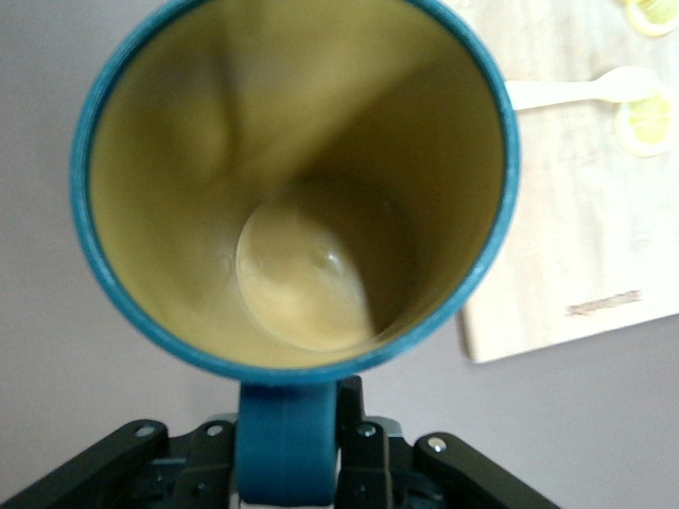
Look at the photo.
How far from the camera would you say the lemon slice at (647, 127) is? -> Estimated at 34 cm.
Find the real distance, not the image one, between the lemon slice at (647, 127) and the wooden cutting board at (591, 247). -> 11 cm or so.
